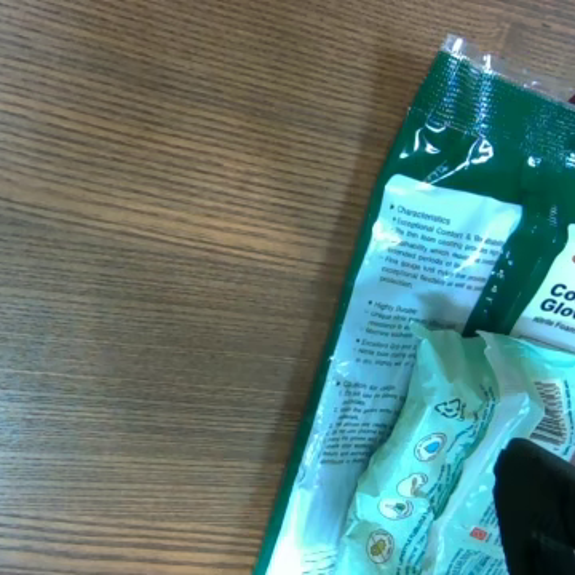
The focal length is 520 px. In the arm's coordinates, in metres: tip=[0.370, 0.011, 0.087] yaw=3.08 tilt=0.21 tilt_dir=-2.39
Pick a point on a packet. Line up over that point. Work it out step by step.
Packet: pixel (540, 210)
Spot straight below the gripper: (184, 300)
Gap right in the image ≈ 0.128 m
Gap up in the image ≈ 0.033 m
Image right, in the arm's axes = (cos(yaw), sin(yaw)) = (cos(3.08), sin(3.08)) = (-0.998, 0.062)
Image up, in the arm's axes = (-sin(yaw), cos(yaw)) = (-0.062, -0.998)
Move = gap right · image right + gap up · image up = 0.128 · (-0.998, 0.062) + 0.033 · (-0.062, -0.998) = (-0.130, -0.025) m
New position = tip + move = (0.370, 0.011) + (-0.130, -0.025) = (0.240, -0.014) m
Length of the move = √((-0.130)² + (-0.025)²) = 0.132 m
Lined up before moving (within 0.02 m)? 0.132 ≥ 0.02, so no
